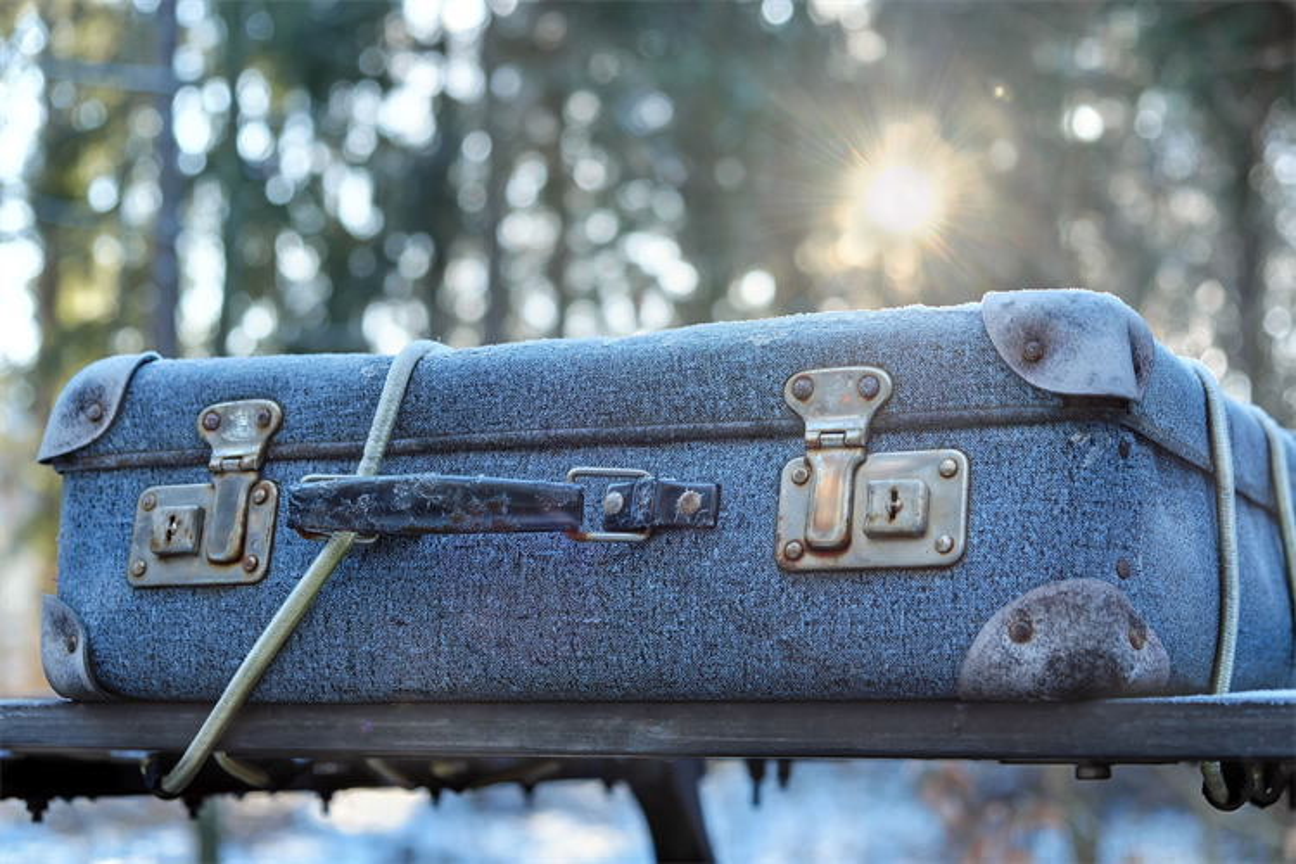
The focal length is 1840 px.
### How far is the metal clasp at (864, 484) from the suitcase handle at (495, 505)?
The estimated distance from the suitcase handle at (495, 505) to the metal clasp at (864, 484) is 12.9 centimetres.

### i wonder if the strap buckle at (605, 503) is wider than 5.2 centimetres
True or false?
false

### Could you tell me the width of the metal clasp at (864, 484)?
The real-world width of the metal clasp at (864, 484) is close to 7.1 centimetres.

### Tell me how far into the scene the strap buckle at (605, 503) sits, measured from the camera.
The strap buckle at (605, 503) lies at roughly 67.0 centimetres from the camera.

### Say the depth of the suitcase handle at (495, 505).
Along the camera's viewing axis, the suitcase handle at (495, 505) is 64.3 centimetres out.

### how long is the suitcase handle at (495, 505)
Based on the photo, the length of the suitcase handle at (495, 505) is estimated at 15.3 centimetres.

